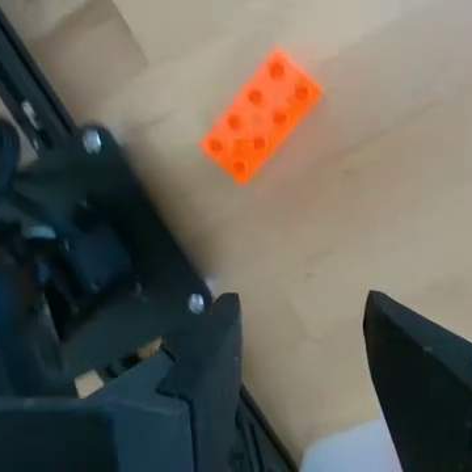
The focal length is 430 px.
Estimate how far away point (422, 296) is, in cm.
25.7
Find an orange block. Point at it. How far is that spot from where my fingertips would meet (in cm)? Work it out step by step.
Where the fingertips would meet: at (297, 314), depth ≈ 11.0 cm
Orange block: at (278, 96), depth ≈ 21.6 cm
Forward = object depth − fingertip depth = 21.6 − 11.0 = 10.6 cm
Right of the fingertips ≈ 0.0 cm
Down from the fingertips ≈ -9.2 cm
Distance = √(forward² + right² + down²) = √(10.6² + 0.0² + (-9.2)²) = 14.0 cm
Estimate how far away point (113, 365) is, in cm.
27.3
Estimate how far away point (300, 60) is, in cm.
22.6
